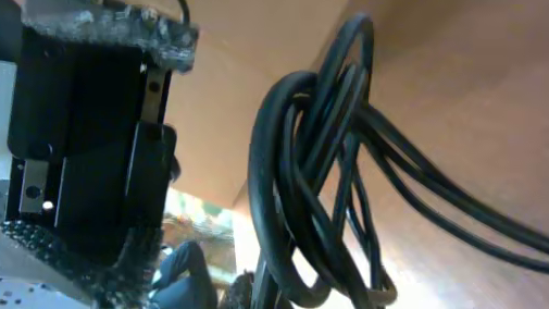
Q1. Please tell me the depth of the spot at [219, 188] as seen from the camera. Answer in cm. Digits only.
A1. 96.1

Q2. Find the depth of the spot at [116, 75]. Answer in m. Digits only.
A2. 0.155

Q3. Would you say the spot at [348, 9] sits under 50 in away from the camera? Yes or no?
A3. Yes.

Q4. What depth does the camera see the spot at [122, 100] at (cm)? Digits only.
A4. 15.8

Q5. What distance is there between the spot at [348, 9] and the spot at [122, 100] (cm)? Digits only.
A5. 75.8

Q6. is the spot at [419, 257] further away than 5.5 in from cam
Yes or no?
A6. Yes.

